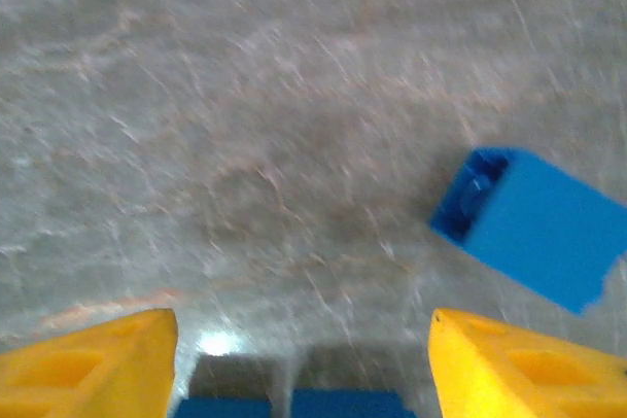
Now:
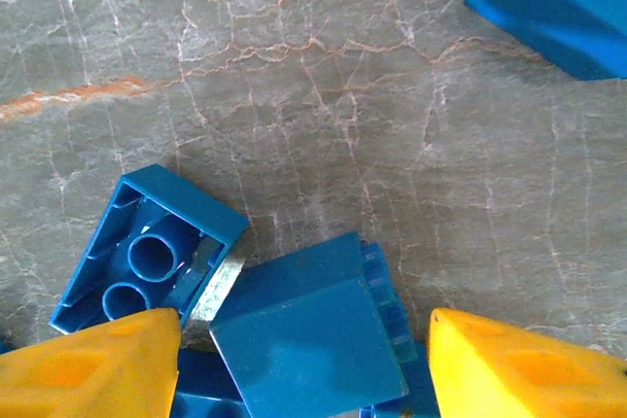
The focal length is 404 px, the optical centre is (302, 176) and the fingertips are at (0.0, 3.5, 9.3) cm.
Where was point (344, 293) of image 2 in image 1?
out of view
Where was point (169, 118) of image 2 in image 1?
[200, 323]
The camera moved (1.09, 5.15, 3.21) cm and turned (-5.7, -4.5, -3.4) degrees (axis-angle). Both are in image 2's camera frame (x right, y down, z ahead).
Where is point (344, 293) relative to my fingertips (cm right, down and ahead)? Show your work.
Same point in image 1: out of view, so can't triangulate
Depth ≈ 8.9 cm
Right of the camera = (x − centre x) × depth ÷ focal length = (344 − 302) × 8.9 ÷ 404 = 0.9 cm
Down from the camera = (y − centre y) × depth ÷ focal length = (293 − 176) × 8.9 ÷ 404 = 2.6 cm
Offset = (right, down, depth) − fingertips = (0.9, 2.6, 8.9) − (0.0, 3.5, 9.3) = (0.9, -0.9, -0.4) cm
Would closing now pinch that exact spot? maybe
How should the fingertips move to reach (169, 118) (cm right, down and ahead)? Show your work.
Same point in image 1: (200, 323)
Lens distortion: small
With the camera's turn undone = (200, 323) rotated by (5.7, 4.5, 3.4) degrees = (229, 272)
Disparity in y = 272 − 118 = 154 px
Pixels from centre = 272 − 176 = 96 px
Depth = (focal length × move down − pixels from centre × move ahead) ÷ disparity = (404 × 5.15 − 96 × 3.21) ÷ 154 = (2080.6 − 308.16) ÷ 154 = 1772.44 ÷ 154 = 11.5 cm
Right of the camera = (x − centre x) × depth ÷ focal length = (169 − 302) × 11.5 ÷ 404 = -3.8 cm
Down from the camera = (y − centre y) × depth ÷ focal length = (118 − 176) × 11.5 ÷ 404 = -1.7 cm
Offset = (right, down, depth) − fingertips = (-3.8, -1.7, 11.5) − (0.0, 3.5, 9.3) = (-3.8, -5.2, 2.2) cm
Would closing now pinch that exact spot? no
